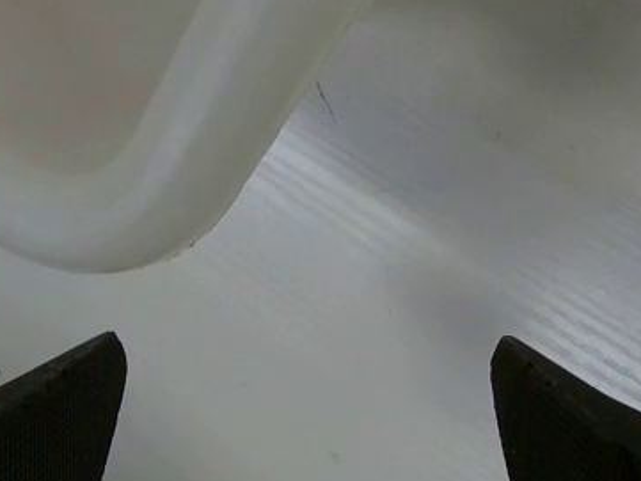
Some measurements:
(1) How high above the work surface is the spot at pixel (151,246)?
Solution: 12.6 centimeters.
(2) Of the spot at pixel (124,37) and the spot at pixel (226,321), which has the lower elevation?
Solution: The spot at pixel (226,321).
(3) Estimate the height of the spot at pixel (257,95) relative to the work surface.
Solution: 12.5 centimeters.
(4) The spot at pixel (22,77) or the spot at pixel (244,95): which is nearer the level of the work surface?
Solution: The spot at pixel (22,77).
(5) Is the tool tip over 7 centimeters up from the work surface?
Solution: Yes.
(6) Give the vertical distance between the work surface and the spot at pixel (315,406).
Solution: 0.0 centimeters.
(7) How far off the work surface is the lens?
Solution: 21.4 centimeters.
